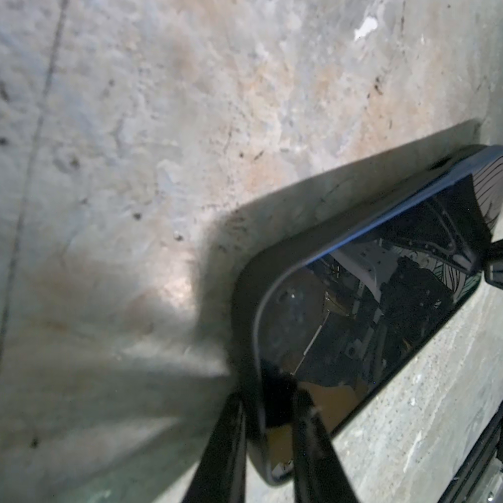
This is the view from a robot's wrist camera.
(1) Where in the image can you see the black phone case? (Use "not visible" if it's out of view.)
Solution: 243,300
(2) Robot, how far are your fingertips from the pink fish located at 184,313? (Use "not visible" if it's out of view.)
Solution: not visible
